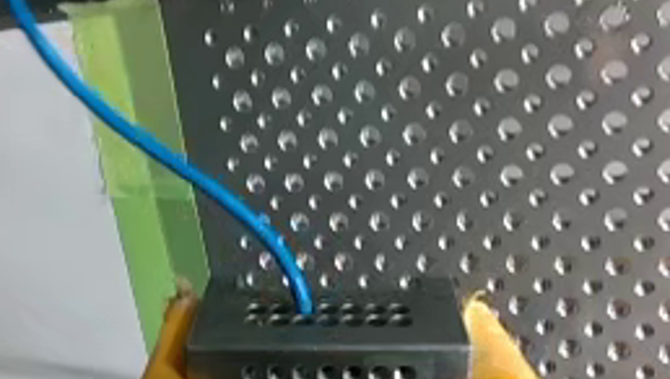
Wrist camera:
How far does the green tape @ (138, 94) lie from the point of view of this shot? Measure in cm. Digits only.
Answer: 37.8
How far away does the point at (227, 180) sit from the point where this was shot? Measure in cm. Digits only.
Answer: 37.6
Is it the case that the connector @ (328, 317) is closer to the camera than the point at (250, 92)?
Answer: Yep.
